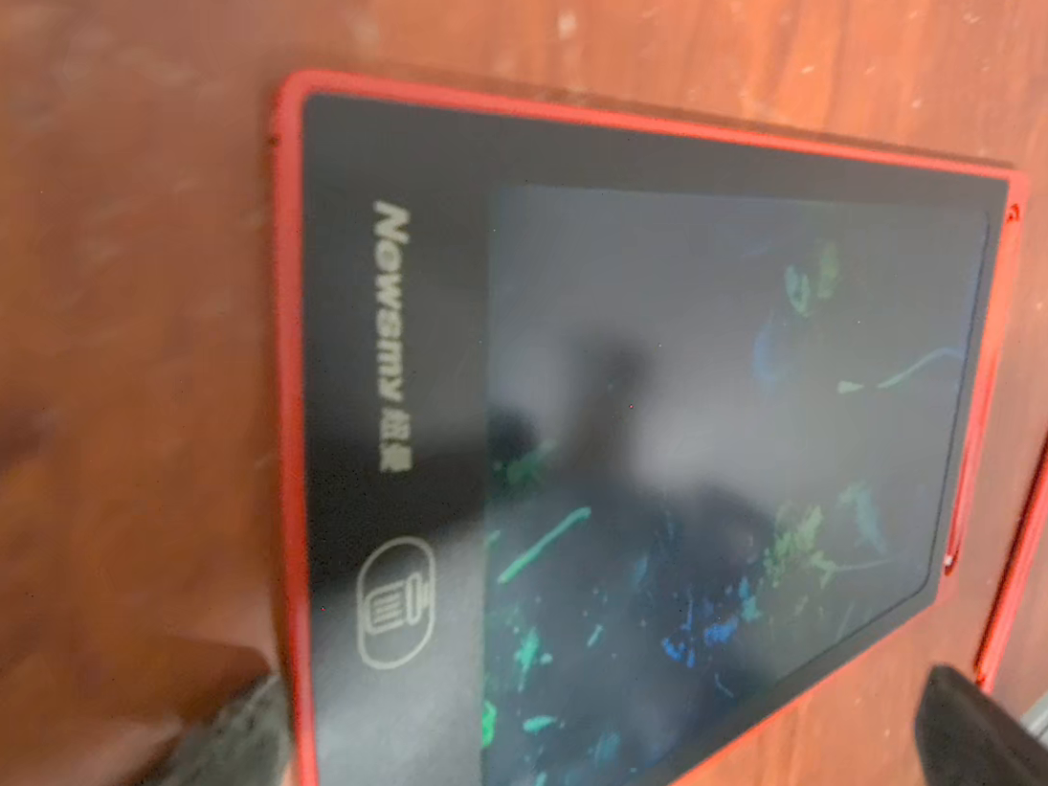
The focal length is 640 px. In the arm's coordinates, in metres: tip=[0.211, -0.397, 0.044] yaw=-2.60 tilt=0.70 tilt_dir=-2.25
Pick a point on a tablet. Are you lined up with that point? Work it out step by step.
Tablet: at (637, 342)
Going straight down, the gripper lands at: (520, 597)
Error right in the picture: about 0.028 m
Error up in the picture: about 0.038 m
Picture right, in the arm's axes = (cos(yaw), sin(yaw)) = (cos(-2.60), sin(-2.60)) = (-0.857, -0.516)
Picture up, in the arm's axes = (-sin(yaw), cos(yaw)) = (0.516, -0.857)
Move = error right * picture right + error up * picture up = 0.028 * (-0.857, -0.516) + 0.038 * (0.516, -0.857) = (-0.004, -0.047) m
New position = tip + move = (0.211, -0.397) + (-0.004, -0.047) = (0.207, -0.444) m
Distance to move = sqrt((-0.004)^2 + (-0.047)^2) = 0.047 m
Lined up (within 0.02 m)? 0.047 >= 0.02, so no
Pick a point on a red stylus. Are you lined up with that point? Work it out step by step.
Red stylus: at (995, 640)
Going straight down, the gripper lands at: (520, 597)
Error right in the picture: about 0.225 m
Error up in the picture: about -0.118 m
Picture right, in the arm's axes = (cos(yaw), sin(yaw)) = (cos(-2.60), sin(-2.60)) = (-0.857, -0.516)
Picture up, in the arm's axes = (-sin(yaw), cos(yaw)) = (0.516, -0.857)
Move = error right * picture right + error up * picture up = 0.225 * (-0.857, -0.516) + (-0.118) * (0.516, -0.857) = (-0.254, -0.015) m
New position = tip + move = (0.211, -0.397) + (-0.254, -0.015) = (-0.043, -0.412) m
Distance to move = sqrt((-0.254)^2 + (-0.015)^2) = 0.254 m
Lined up (within 0.02 m)? 0.254 >= 0.02, so no
